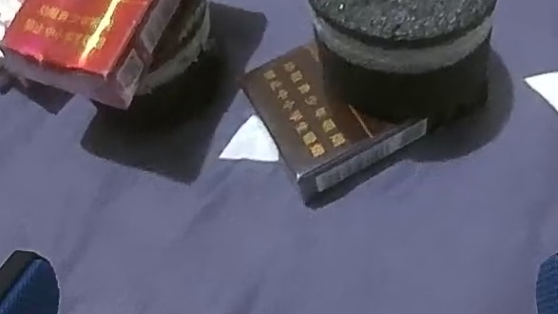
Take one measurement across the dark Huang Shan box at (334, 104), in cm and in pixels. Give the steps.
Physical span ~ 6.2 cm
Edges: (302, 46), (369, 166)
Span in pixels = sqrt((369 - 302)**2 + (166 - 46)**2) = 137 px
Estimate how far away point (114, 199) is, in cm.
26.0
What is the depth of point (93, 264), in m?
0.24
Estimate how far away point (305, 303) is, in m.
0.22
